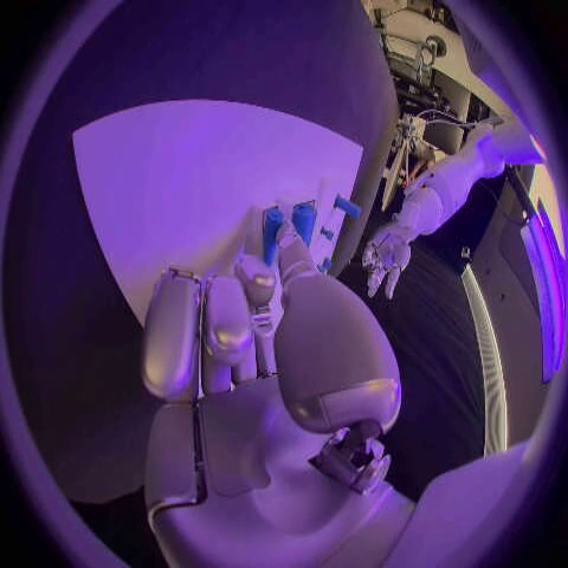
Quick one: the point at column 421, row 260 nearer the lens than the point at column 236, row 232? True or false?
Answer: false
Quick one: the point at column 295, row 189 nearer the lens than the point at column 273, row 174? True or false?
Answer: false
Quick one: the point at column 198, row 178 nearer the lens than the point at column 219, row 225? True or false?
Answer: true
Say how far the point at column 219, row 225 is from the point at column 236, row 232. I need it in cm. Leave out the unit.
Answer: 1.9
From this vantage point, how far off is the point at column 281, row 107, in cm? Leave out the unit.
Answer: 10.3
